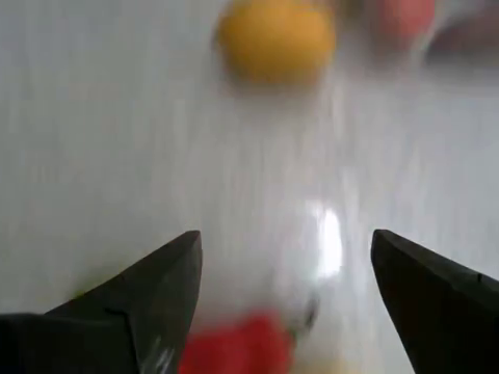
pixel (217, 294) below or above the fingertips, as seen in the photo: below
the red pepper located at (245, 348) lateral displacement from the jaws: 1.4 cm to the left
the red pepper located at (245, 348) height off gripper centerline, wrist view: 8.3 cm down
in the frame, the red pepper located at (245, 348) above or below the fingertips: below
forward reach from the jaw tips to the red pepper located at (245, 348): 3.9 cm
